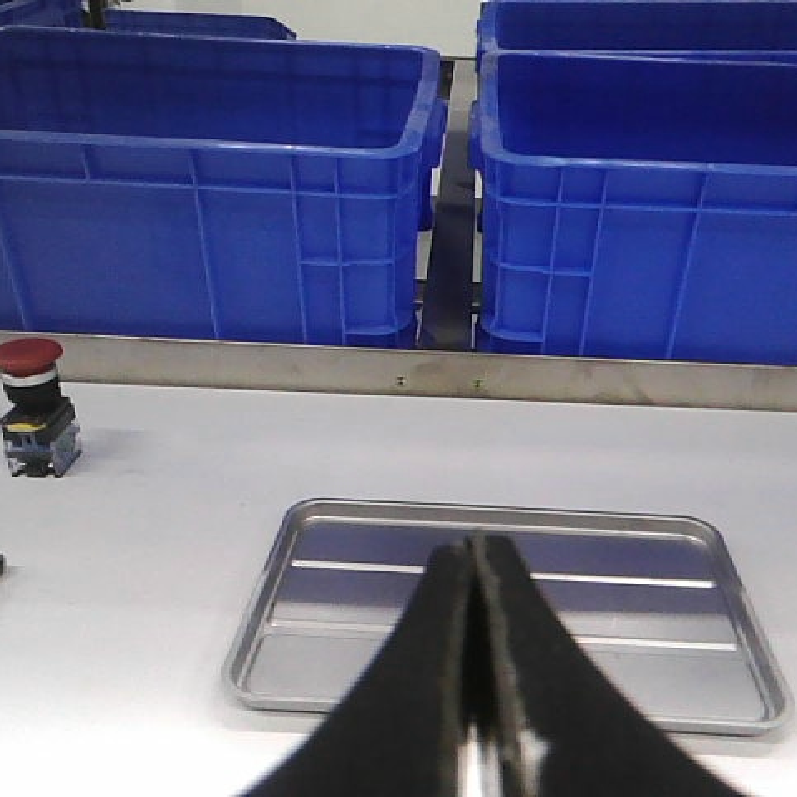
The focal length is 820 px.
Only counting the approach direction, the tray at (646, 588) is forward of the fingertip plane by 253 mm.
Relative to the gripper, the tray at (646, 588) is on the right.
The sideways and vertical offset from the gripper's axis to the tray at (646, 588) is 90 mm to the right and 173 mm down.
